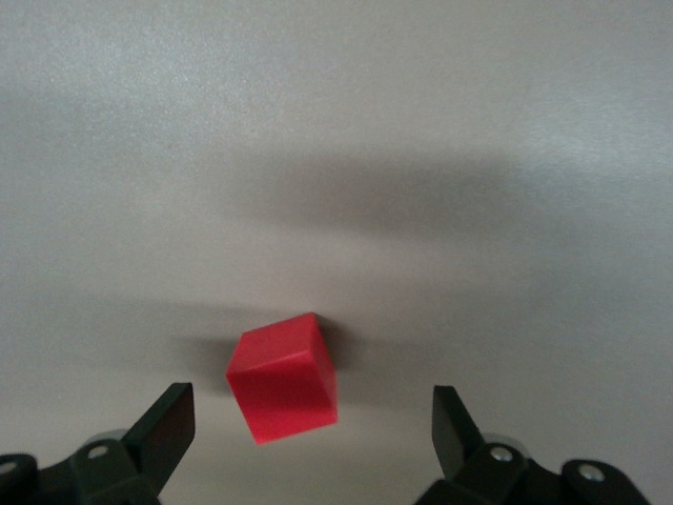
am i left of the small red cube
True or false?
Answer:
False
